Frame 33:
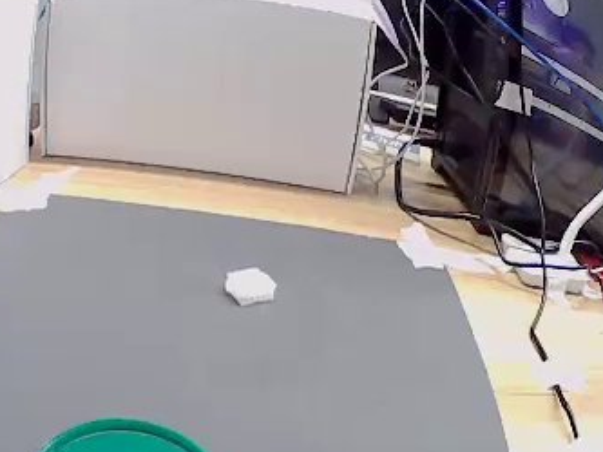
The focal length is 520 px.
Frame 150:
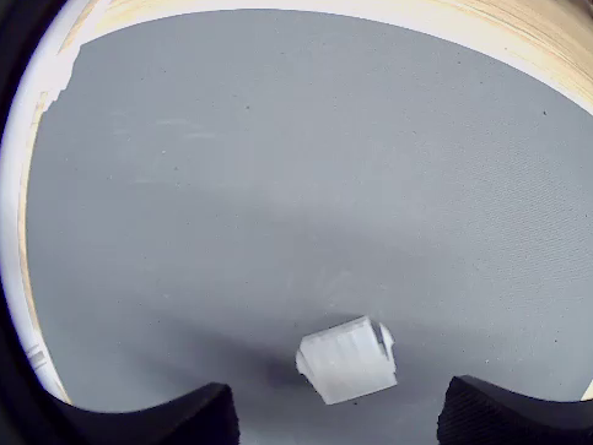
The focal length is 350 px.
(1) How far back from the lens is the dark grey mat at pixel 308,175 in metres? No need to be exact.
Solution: about 0.11 meters
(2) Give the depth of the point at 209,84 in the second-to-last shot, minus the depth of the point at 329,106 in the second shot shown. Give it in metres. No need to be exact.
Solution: 0.38 meters
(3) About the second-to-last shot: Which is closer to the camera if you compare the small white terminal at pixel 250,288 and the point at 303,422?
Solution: the point at 303,422
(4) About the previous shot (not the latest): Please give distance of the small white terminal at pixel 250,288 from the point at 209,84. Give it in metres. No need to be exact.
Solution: about 0.24 meters
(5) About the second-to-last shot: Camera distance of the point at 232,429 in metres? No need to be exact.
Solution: about 0.23 meters
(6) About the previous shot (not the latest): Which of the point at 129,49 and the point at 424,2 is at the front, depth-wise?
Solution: the point at 129,49
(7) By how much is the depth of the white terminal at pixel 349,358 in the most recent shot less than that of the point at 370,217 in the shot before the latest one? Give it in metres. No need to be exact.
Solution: 0.39 meters
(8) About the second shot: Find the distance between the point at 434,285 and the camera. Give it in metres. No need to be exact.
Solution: about 0.10 meters
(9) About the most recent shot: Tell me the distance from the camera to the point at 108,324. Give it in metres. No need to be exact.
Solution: about 0.12 meters
